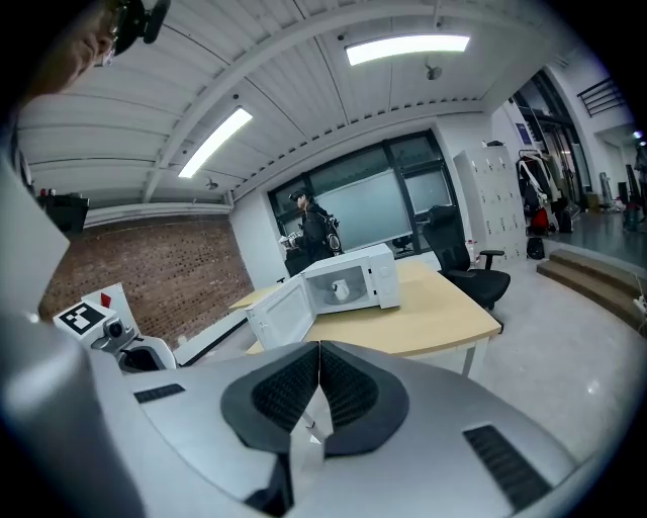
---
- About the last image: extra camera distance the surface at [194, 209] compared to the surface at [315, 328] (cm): 154
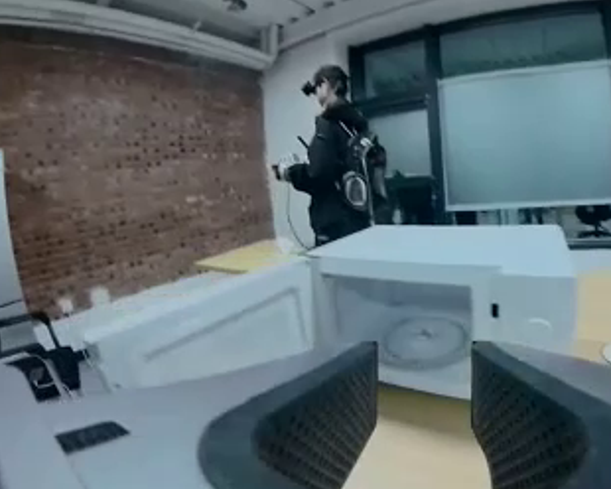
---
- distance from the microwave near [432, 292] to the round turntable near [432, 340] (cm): 14
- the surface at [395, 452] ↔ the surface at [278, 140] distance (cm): 343
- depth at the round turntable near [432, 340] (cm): 59
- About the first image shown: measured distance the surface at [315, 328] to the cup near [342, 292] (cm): 22
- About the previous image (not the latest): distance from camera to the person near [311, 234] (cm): 164
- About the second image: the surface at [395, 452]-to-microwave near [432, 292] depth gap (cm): 28
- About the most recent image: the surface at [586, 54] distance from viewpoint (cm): 142
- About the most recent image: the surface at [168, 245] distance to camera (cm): 297
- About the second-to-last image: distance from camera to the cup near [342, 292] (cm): 78
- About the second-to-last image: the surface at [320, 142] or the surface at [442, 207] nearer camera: surface at [442, 207]
